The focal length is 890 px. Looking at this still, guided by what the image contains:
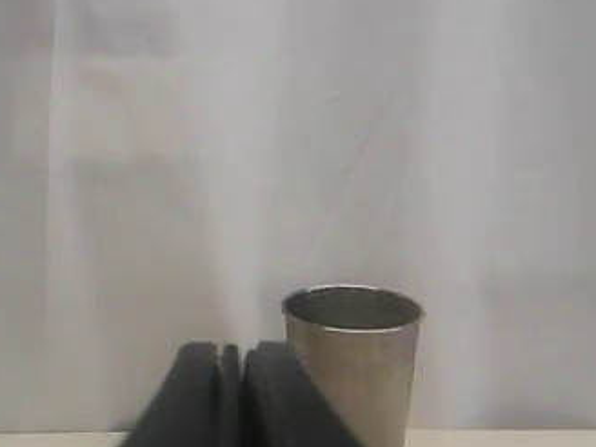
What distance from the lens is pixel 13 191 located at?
0.649 m

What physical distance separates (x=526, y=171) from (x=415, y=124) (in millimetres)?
96

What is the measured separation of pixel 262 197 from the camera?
2.196 feet

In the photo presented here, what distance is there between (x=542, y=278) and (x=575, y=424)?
12.7 centimetres

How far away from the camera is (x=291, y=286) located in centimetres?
68.8

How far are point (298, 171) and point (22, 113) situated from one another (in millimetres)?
206

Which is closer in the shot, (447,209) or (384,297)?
(384,297)

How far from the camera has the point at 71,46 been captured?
632 mm

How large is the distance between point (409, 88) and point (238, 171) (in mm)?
141

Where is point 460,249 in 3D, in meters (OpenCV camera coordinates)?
(0.126, 0.020, 0.703)

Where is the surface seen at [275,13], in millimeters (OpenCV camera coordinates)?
(-16, -151, 641)

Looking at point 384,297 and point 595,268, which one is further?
point 595,268

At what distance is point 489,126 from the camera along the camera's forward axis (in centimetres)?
68.4

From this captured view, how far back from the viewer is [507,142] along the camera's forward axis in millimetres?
689

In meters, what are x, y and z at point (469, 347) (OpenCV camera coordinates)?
(0.136, 0.099, 0.723)

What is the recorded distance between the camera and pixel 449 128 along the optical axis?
678 millimetres

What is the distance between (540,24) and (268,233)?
25.4 cm

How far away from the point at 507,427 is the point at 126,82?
40.9 centimetres

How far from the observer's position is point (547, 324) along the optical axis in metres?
0.725

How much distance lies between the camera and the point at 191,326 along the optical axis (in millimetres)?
685
